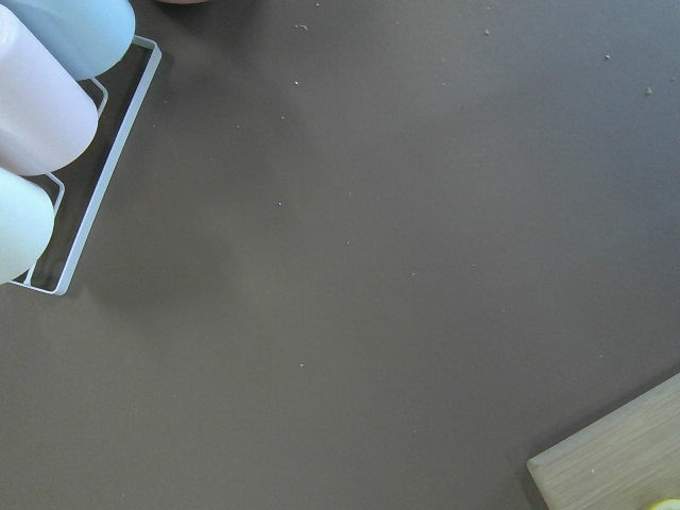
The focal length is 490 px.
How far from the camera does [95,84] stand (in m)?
0.418

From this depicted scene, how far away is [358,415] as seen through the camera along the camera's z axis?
1.262 ft

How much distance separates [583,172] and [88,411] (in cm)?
45.0

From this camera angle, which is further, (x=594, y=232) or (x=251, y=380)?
(x=594, y=232)

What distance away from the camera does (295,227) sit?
410 millimetres

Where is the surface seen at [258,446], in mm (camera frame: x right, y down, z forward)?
(-63, 144, 378)

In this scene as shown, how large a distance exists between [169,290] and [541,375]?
1.003ft

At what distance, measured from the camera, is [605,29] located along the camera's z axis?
1.493 feet

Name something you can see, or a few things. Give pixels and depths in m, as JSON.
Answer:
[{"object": "cup rack", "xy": [112, 162], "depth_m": 0.411}]

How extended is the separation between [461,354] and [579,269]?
0.124 metres

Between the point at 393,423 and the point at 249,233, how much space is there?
19.1cm

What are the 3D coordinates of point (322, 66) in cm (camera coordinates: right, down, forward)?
(-1.6, -17.0, 43.7)

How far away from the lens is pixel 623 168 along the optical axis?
0.430 meters

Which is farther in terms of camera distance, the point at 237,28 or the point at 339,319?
the point at 237,28

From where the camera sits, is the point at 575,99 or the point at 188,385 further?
the point at 575,99

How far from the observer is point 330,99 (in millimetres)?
432

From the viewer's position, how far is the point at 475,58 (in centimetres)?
44.4

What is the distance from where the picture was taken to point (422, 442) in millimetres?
383
